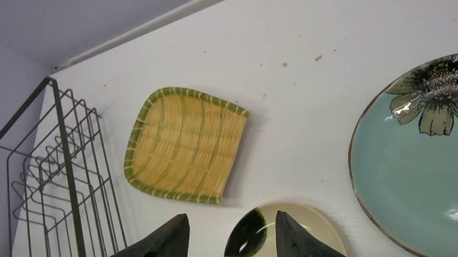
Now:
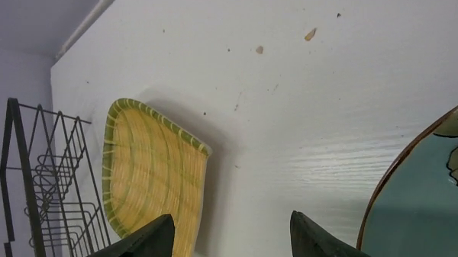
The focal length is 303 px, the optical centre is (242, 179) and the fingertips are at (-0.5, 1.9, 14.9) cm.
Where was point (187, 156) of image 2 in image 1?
[229, 120]
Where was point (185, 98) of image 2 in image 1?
[219, 93]
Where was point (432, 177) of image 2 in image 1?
[384, 113]
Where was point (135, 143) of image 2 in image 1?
[164, 124]
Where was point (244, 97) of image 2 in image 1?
[271, 91]
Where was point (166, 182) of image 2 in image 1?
[195, 148]
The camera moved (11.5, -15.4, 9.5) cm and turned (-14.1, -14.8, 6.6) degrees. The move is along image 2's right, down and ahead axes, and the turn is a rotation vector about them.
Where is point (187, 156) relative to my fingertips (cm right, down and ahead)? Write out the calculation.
Match in image 1: (229, 120)
Lens distortion: small
With the camera's turn undone = (229, 120) rotated by (14.1, 14.8, -6.6) degrees = (299, 32)
Disparity in y = 32 − 156 = -124 px
Pixels from centre = 32 − 179 = -147 px
Depth = (focal length × move down − pixels from centre × move ahead) / disparity = (303 × (-15.4) − (-147) × 9.5) / (-124) = (-4666.2 − (-1396.5)) / (-124) = -3269.7 / (-124) = 26.4 cm
Right of the camera = (x − centre x) × depth / focal length = (187 − 242) × 26.4 / 303 = -4.8 cm
Down from the camera = (y − centre y) × depth / focal length = (156 − 179) × 26.4 / 303 = -2.0 cm
Offset = (right, down, depth) − fingertips = (-4.8, -2.0, 26.4) − (-0.5, 1.9, 14.9) = (-4.3, -3.9, 11.5) cm
Between the fingers? no
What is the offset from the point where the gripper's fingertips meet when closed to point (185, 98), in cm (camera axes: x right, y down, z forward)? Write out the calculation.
Match in image 1: (219, 93)
Lens distortion: small
With the camera's turn undone = (219, 93) rotated by (14.1, 14.8, -6.6) degrees = (284, 2)
Disparity in x = 284 − 185 = 99 px
Pixels from centre = 284 − 242 = 42 px
Depth = (focal length × move right − pixels from centre × move ahead) / disparity = (303 × 11.5 − 42 × 9.5) / 99 = (3484.5 − 399) / 99 = 3085.5 / 99 = 31.2 cm
Right of the camera = (x − centre x) × depth / focal length = (185 − 242) × 31.2 / 303 = -5.9 cm
Down from the camera = (y − centre y) × depth / focal length = (98 − 179) × 31.2 / 303 = -8.3 cm
Offset = (right, down, depth) − fingertips = (-5.9, -8.3, 31.2) − (-0.5, 1.9, 14.9) = (-5.4, -10.2, 16.3) cm
Between the fingers? no
